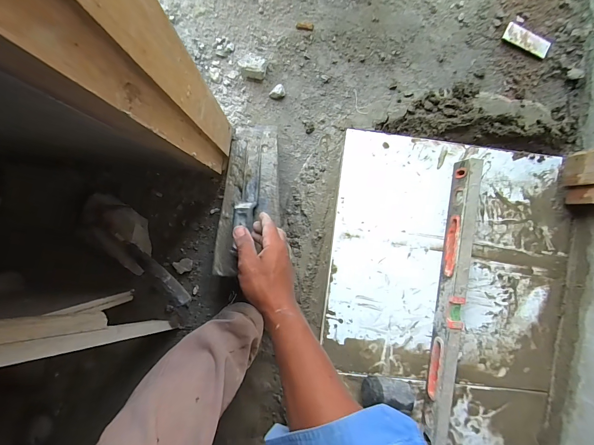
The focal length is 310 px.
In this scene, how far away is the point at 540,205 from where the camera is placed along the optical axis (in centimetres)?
63.7

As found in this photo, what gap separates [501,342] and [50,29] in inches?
32.18

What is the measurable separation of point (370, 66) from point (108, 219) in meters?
0.600

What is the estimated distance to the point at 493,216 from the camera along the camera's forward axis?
640 millimetres

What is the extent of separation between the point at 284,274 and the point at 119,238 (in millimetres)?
349

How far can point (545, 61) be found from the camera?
659 millimetres

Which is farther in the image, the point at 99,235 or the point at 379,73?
the point at 379,73

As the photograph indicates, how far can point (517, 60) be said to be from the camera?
2.184 feet

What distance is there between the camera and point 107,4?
188mm

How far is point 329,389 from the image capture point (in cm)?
30.8

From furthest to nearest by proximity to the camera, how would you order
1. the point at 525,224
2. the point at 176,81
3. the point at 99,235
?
the point at 525,224 → the point at 99,235 → the point at 176,81

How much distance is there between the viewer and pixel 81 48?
0.185 m

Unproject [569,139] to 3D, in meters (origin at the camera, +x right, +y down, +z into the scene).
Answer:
(0.582, -0.177, 0.667)

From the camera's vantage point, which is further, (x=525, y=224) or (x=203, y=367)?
(x=525, y=224)

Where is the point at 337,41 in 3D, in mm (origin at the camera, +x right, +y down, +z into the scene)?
(85, -380, 654)

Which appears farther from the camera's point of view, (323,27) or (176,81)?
(323,27)

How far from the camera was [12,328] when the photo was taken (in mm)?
302

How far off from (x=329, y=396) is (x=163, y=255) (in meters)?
0.479

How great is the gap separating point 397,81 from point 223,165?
1.334 ft

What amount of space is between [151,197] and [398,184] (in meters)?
0.513

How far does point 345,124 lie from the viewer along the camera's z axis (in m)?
0.643

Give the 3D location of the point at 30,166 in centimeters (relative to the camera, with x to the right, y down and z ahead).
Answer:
(-58.5, -12.3, 68.4)

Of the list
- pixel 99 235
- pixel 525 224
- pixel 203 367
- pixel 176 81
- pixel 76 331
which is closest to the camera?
pixel 176 81
